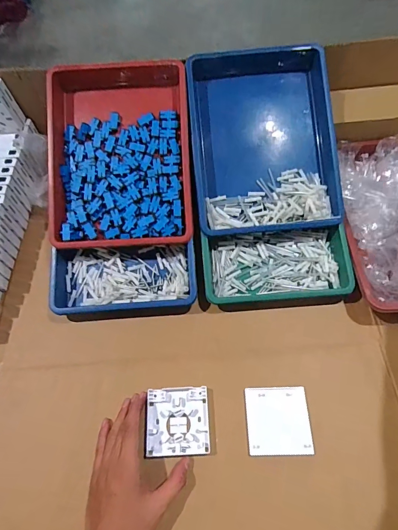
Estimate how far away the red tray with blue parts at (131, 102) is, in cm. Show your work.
Edges: (122, 62), (121, 246)
Actual span: about 32.1 cm
Apparent span = sqrt((122 - 121)^2 + (246 - 62)^2) = 184 px
Focal length: about 330 px
Distance = focal length * actual span / apparent span = 330 * 32.1 / 184 = 57.6 cm
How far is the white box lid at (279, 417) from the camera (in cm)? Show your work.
Edges: (246, 422), (310, 422)
Actual span: about 9.0 cm
Apparent span = 310 - 246 = 64 px
Distance = focal length * actual span / apparent span = 330 * 9.0 / 64 = 46.4 cm
